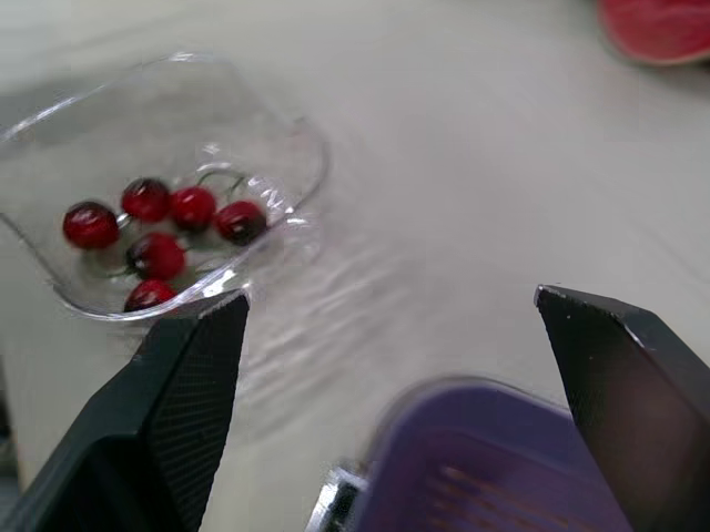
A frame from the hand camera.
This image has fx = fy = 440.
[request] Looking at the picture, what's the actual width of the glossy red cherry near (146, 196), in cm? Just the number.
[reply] 2.9
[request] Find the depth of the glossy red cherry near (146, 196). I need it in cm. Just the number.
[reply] 27.7
